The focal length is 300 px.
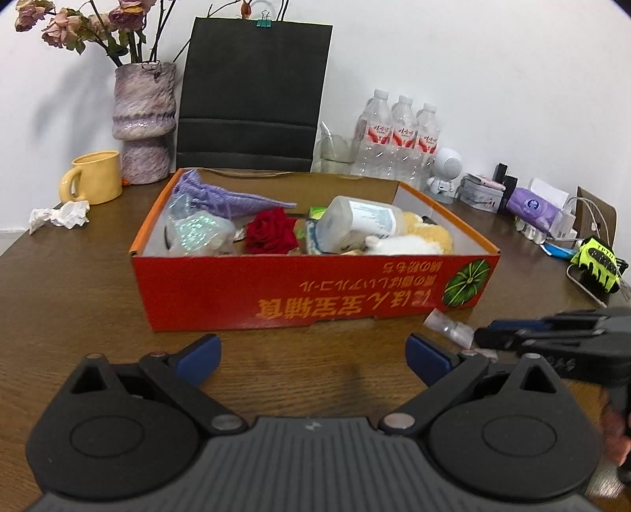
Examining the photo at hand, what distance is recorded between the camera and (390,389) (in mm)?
196

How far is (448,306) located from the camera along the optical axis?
0.912 feet

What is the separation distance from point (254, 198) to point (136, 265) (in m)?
0.155

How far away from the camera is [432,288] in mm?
253

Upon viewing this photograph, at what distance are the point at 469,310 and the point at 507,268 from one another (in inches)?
7.33

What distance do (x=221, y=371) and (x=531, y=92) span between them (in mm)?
1016

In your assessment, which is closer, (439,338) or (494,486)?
(494,486)

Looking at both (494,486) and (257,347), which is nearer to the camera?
(494,486)

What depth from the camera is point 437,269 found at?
0.788 ft

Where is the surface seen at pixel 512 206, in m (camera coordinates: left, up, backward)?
(-0.490, 0.144, -0.600)

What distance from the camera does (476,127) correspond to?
64.8 centimetres

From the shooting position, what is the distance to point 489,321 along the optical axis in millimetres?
278

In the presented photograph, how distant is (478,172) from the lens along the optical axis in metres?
0.725

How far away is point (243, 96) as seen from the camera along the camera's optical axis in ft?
1.466

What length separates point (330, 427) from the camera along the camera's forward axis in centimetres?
5.8

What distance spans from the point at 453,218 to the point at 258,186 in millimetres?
258

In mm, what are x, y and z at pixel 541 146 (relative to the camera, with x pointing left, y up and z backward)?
(-741, 387, -694)

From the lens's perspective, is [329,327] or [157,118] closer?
[329,327]

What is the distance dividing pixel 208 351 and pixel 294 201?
12.57 inches

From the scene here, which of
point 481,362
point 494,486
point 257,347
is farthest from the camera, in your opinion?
point 257,347

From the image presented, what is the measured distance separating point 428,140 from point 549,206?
0.332 m

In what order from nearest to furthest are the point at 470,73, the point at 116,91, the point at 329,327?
1. the point at 329,327
2. the point at 116,91
3. the point at 470,73

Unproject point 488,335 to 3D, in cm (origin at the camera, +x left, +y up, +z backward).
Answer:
(-13.9, -5.7, -20.2)
